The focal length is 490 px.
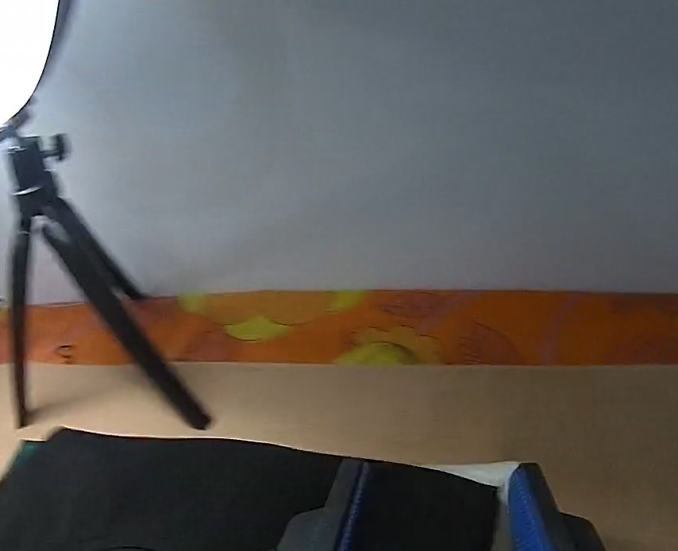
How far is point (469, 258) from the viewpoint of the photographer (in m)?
0.35

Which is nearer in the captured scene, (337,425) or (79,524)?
(79,524)

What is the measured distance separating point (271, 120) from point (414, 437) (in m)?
0.22

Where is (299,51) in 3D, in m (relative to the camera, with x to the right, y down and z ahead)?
(-0.029, -0.139, 0.283)

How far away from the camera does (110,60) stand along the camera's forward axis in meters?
0.30

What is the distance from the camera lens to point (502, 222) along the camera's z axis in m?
0.33

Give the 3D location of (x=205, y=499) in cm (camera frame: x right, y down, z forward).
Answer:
(-4.8, 7.4, 15.1)

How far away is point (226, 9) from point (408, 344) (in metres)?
0.25

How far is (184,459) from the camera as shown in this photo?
169 millimetres

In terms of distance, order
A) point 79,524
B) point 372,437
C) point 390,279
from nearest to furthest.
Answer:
point 79,524, point 372,437, point 390,279

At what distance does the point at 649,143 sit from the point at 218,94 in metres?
0.29

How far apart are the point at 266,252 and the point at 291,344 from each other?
0.256 feet

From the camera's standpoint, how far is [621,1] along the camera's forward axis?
0.742ft

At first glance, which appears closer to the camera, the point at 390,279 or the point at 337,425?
the point at 337,425

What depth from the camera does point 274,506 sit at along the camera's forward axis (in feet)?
0.49

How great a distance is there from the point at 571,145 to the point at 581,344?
13.6 centimetres

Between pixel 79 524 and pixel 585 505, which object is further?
pixel 585 505

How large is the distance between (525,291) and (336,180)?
0.544ft

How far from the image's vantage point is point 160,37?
0.29 meters

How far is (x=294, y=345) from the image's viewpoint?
1.123 feet

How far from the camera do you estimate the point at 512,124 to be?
29.0 centimetres

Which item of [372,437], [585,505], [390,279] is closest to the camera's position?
[585,505]

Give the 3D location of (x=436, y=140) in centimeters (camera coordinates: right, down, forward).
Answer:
(6.0, -8.8, 30.6)
